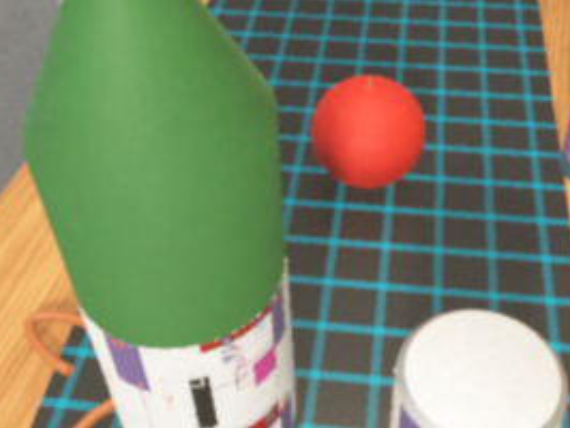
The range from the camera to point (489, 381) is 34 centimeters.
The range from the camera to the bottle @ (166, 206) is 25 centimeters.
The range from the camera to point (193, 403) is 33 centimeters.
